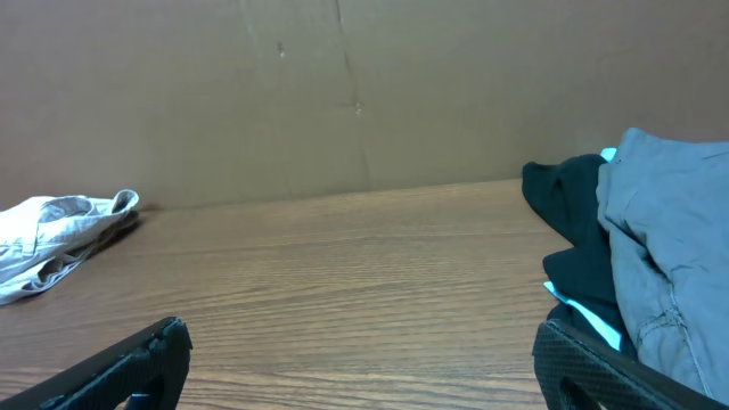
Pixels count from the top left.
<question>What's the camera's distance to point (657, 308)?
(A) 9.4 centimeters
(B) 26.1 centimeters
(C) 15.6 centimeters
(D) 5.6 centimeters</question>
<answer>(B) 26.1 centimeters</answer>
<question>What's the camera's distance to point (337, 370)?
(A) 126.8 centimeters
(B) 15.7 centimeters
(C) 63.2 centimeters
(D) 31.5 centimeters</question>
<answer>(D) 31.5 centimeters</answer>
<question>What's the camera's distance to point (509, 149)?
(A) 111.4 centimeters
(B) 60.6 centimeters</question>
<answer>(B) 60.6 centimeters</answer>
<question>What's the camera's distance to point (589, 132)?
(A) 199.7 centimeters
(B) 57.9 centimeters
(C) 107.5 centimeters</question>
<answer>(B) 57.9 centimeters</answer>
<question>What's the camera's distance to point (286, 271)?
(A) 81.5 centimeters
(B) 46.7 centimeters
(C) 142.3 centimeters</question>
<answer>(B) 46.7 centimeters</answer>
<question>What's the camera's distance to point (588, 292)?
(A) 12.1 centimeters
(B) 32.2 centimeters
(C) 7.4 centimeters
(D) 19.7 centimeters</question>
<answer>(B) 32.2 centimeters</answer>
